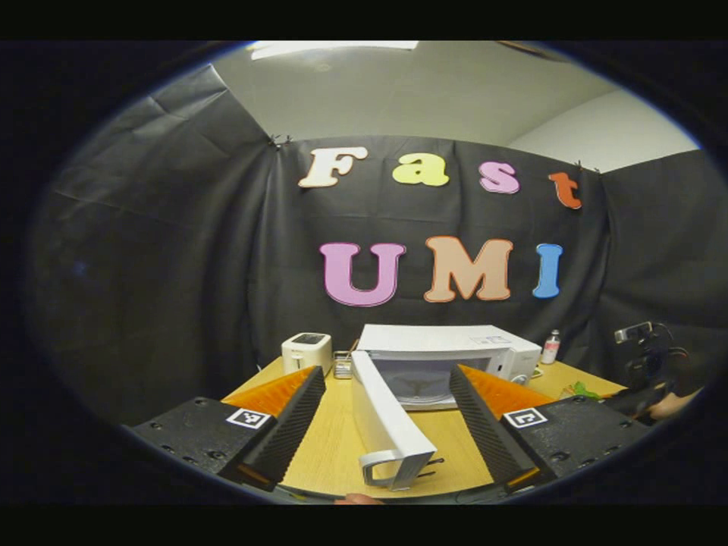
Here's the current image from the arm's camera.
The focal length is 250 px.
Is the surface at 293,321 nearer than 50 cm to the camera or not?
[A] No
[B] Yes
[A] No
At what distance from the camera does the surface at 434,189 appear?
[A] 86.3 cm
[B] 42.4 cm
[A] 86.3 cm
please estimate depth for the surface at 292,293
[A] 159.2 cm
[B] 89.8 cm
[B] 89.8 cm
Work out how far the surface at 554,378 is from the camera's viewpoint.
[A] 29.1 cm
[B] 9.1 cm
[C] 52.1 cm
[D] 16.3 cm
[C] 52.1 cm
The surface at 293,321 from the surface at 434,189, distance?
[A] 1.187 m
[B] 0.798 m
[B] 0.798 m
